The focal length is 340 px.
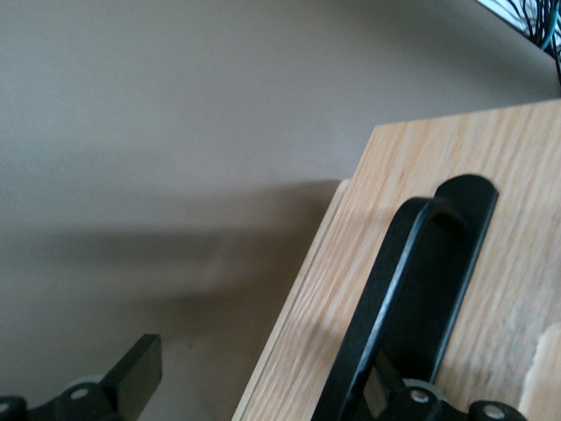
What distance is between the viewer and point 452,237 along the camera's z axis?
16.0cm

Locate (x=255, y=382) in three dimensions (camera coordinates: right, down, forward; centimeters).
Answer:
(-3.2, 19.5, 39.5)

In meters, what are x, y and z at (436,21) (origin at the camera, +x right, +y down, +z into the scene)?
(0.216, -0.273, 0.476)

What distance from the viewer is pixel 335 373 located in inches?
5.02

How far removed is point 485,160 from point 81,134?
29.3cm

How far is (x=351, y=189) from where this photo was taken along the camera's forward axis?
0.781 feet

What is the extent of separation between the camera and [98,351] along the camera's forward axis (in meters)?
0.310

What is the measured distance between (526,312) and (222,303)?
289 mm

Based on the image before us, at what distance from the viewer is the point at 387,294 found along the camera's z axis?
12.8 centimetres

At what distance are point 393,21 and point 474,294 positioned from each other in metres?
0.410

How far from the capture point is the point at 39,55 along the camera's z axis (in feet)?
0.850

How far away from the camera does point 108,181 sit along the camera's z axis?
294mm

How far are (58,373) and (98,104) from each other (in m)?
0.235

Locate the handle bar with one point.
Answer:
(413, 280)

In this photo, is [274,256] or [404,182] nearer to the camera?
[404,182]

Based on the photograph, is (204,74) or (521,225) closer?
(521,225)

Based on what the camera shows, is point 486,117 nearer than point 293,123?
Yes

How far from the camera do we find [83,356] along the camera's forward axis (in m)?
0.304
